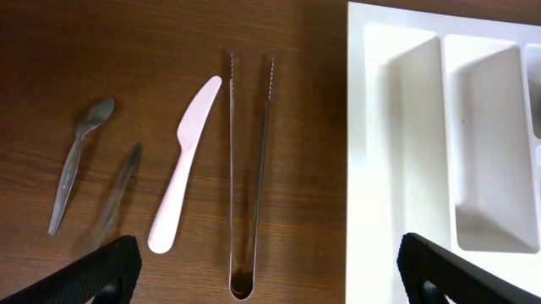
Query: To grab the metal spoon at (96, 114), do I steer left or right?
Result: Left.
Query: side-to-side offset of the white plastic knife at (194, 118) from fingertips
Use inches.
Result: Left 2.9 in.
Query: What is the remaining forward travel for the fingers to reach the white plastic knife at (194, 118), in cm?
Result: 18.0 cm.
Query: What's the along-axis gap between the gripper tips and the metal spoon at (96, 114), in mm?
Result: 174 mm.
